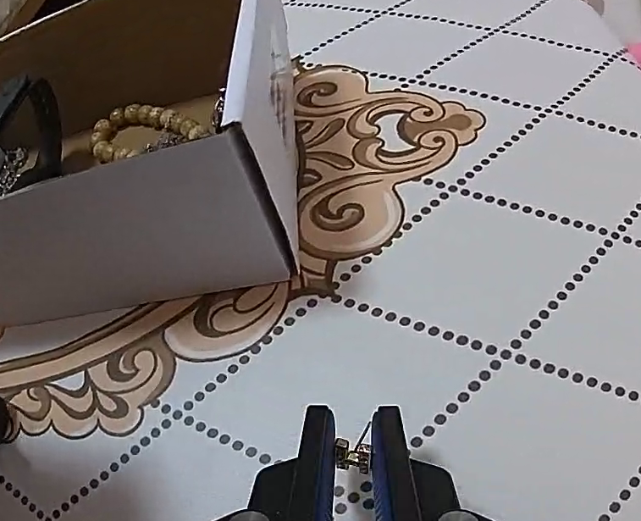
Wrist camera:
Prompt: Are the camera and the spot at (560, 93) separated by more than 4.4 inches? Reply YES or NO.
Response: YES

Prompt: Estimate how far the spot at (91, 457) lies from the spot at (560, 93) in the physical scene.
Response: Roughly 9.3 inches

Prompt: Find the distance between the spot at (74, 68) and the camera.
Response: Roughly 8.6 inches

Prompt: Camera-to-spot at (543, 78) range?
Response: Roughly 8.4 inches

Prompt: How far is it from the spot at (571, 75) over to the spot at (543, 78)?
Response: Roughly 0.6 inches

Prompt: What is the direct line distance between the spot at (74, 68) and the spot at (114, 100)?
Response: Roughly 1.1 inches

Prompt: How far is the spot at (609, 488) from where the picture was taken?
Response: Roughly 4.7 inches

